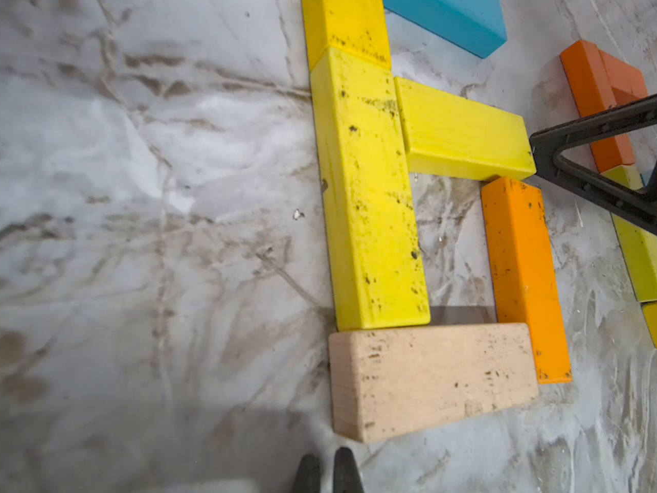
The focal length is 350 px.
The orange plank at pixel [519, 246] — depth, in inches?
6.0
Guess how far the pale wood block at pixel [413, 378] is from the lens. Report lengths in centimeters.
10.6
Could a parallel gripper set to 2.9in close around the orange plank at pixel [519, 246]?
yes
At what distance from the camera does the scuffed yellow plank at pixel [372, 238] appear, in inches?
4.3
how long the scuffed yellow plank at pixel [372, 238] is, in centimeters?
8.8
